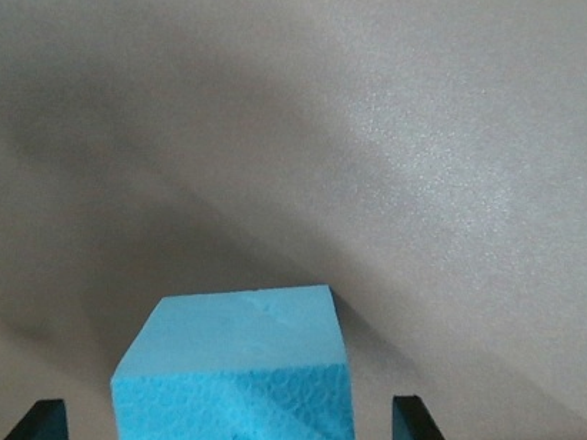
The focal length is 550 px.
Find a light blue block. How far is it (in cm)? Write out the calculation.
Location: (230, 385)
Edges: (119, 431), (351, 413)
Apparent size = sqrt((351 - 119)**2 + (431 - 413)**2) = 233 px
Actual size ~ 5.7 cm
Distance = focal length * actual size / apparent size = 550 * 5.7 / 233 = 13.5 cm
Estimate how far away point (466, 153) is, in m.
0.18
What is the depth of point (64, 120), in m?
0.18
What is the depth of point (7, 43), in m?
0.18
